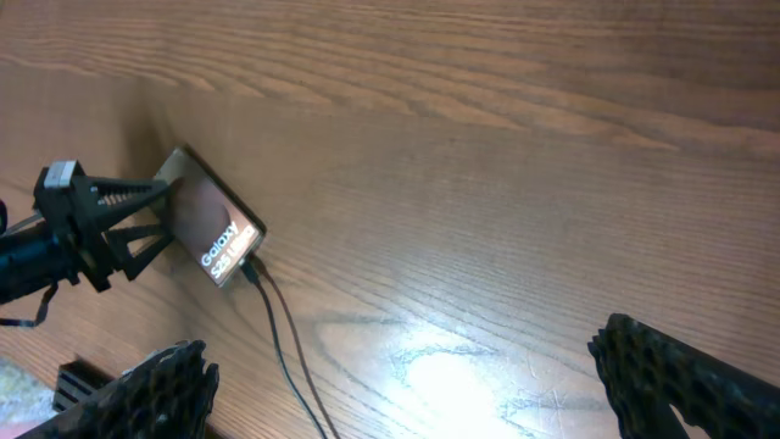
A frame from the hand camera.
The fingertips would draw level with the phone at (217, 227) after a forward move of 315mm.
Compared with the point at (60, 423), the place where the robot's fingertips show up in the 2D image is higher.
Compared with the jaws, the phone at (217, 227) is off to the left.
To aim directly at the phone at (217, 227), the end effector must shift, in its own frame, down.
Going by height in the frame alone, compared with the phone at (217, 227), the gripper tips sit lower.
